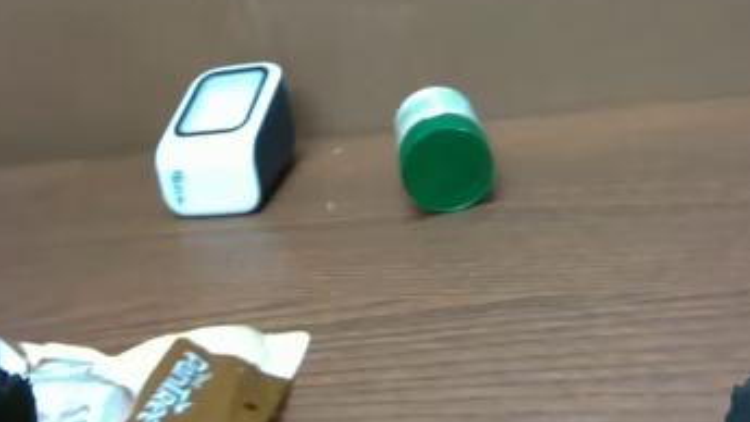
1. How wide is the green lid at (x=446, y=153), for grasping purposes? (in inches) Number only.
2.4
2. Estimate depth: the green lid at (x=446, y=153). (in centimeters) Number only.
48.9
